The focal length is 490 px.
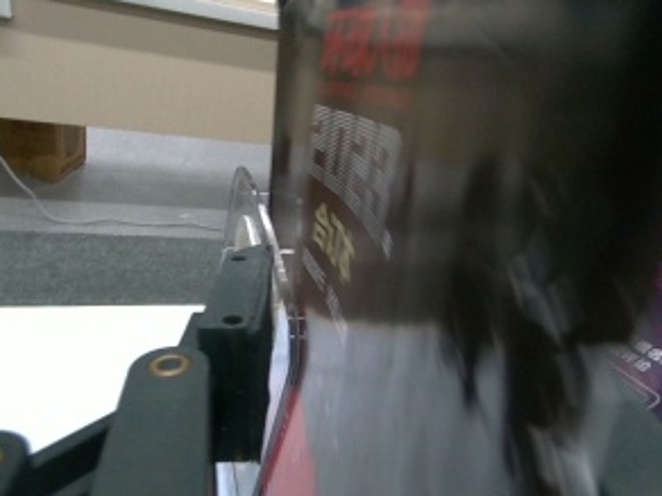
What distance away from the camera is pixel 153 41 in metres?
1.27

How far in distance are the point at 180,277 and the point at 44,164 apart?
0.69 metres

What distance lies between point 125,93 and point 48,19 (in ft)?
0.81

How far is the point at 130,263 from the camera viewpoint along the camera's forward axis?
1.41 m

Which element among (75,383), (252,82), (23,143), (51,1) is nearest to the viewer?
(75,383)

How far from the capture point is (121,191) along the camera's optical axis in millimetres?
1714

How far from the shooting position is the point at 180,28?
1.27m

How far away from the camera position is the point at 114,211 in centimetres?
159.8

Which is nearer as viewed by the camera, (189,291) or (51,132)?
(189,291)

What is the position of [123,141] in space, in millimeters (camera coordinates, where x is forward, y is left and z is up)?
(2041, 885, 454)

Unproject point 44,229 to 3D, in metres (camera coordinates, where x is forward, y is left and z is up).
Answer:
(1.425, 0.865, 0.055)

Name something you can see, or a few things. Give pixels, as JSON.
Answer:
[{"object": "clear plastic stand", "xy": [259, 234]}, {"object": "magazine", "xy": [454, 259]}]

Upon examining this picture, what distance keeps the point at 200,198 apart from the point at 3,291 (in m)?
0.78

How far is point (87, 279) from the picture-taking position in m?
1.30

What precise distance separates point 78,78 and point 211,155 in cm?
90.9

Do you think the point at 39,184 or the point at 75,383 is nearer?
the point at 75,383

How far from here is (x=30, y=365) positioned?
0.981 feet

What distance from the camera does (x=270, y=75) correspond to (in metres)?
1.43
